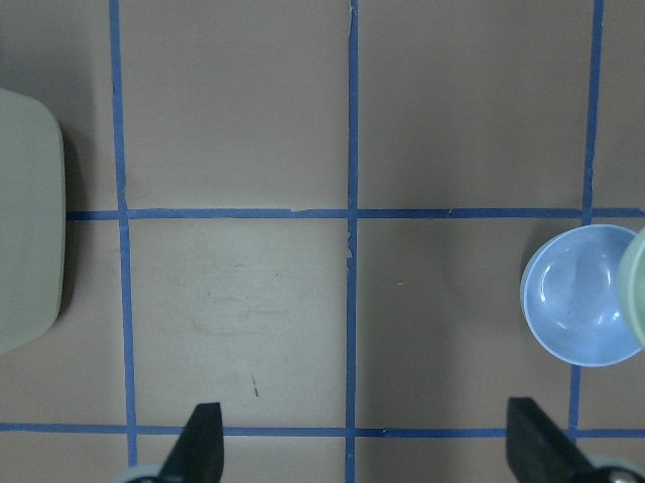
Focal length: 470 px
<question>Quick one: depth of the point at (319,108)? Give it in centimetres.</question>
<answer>Roughly 47.4 centimetres.</answer>
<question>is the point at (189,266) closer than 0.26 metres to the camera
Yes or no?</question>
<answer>No</answer>
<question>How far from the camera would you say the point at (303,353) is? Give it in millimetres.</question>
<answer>I'd estimate 512 millimetres.</answer>
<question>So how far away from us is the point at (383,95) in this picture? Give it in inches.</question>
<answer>The depth is 18.5 inches.</answer>
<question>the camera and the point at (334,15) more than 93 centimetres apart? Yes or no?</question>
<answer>No</answer>
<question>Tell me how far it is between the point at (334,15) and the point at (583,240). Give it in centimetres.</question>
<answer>Around 33.4 centimetres.</answer>
